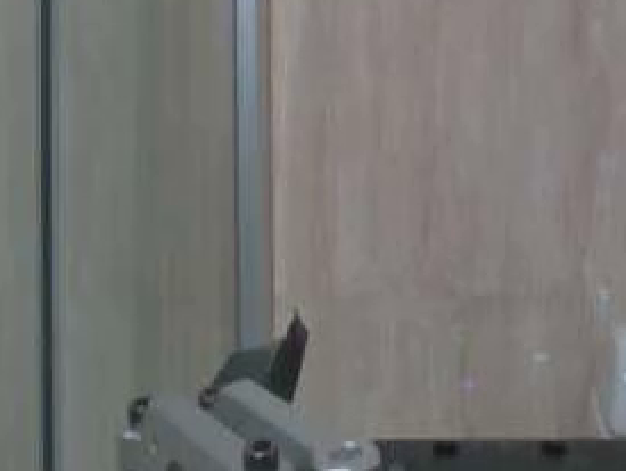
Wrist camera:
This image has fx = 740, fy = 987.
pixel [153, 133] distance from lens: 71 centimeters
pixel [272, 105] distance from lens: 88 centimeters
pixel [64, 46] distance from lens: 54 centimeters
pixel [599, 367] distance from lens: 78 centimeters
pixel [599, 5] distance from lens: 78 centimeters
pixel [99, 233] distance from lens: 62 centimeters
